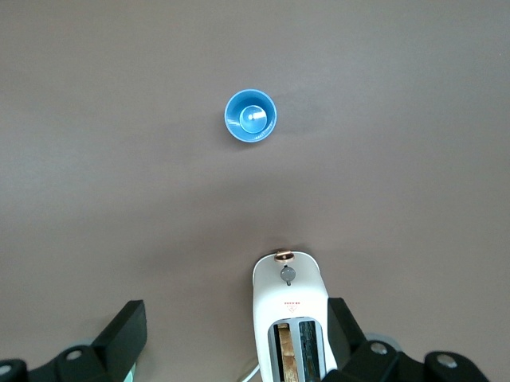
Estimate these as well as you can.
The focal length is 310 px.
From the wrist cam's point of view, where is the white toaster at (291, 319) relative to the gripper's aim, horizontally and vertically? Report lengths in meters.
right 0.069 metres and down 0.183 metres
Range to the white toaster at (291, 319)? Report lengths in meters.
0.495 metres
